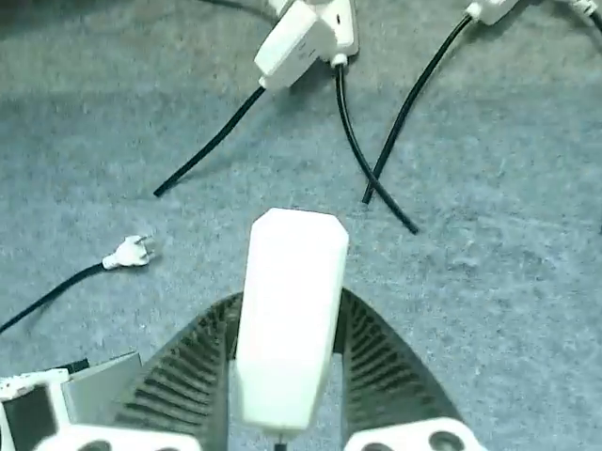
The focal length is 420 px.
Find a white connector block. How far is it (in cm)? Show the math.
Location: (297, 248)
Opposite edges: (241, 316), (335, 330)
Size in the image = √((335 - 241)² + (330 - 316)²) = 95 px
True size ≈ 2.5 cm
Distance = focal length × true size / size in the image = 420 × 2.5 / 95 = 11.1 cm
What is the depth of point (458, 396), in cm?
26.3
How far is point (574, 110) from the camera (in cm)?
24.9
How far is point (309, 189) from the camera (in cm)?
29.1
